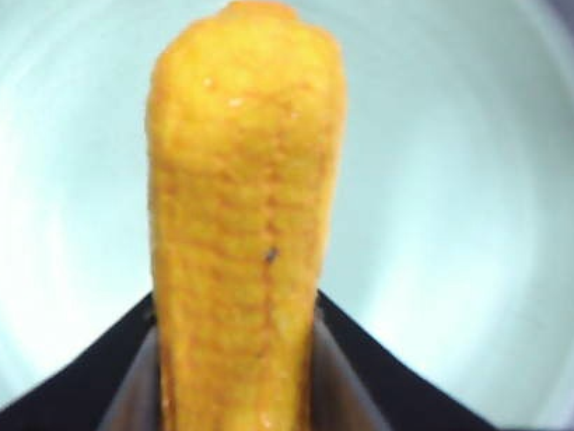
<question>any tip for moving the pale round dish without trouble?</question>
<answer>hold it by the rim, keep it level</answer>
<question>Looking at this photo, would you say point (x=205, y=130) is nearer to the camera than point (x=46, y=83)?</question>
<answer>Yes</answer>
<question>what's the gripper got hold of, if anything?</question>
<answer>what looks like a toy corn cob</answer>
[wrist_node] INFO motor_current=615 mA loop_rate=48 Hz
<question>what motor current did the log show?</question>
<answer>the log showed a motor current of 615 mA.</answer>
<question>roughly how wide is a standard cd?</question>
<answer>about 12 cm</answer>
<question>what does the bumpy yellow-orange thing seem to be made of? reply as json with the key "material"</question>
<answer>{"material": "plastic or rubber"}</answer>
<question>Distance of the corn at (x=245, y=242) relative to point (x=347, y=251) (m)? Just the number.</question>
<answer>0.101</answer>
